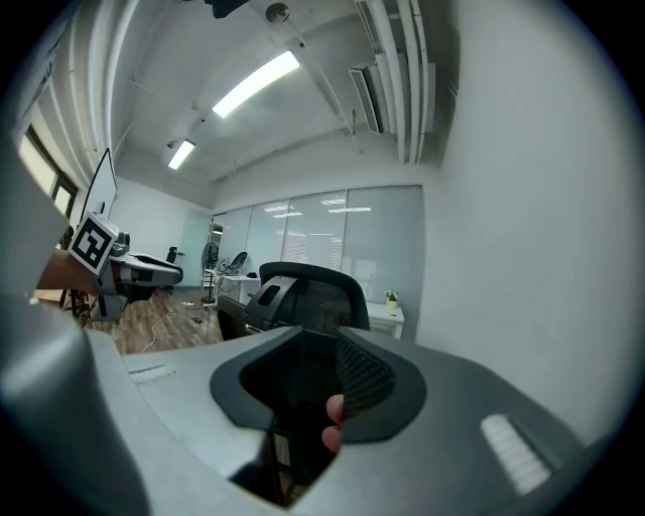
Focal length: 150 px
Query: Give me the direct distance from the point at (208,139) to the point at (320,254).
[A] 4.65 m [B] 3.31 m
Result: B
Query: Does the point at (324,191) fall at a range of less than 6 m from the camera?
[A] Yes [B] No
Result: A
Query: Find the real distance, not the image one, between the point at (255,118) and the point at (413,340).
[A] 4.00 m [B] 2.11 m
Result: A
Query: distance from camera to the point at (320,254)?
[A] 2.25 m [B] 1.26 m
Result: A
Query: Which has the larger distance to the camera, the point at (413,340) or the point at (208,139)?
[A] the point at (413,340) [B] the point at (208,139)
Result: B
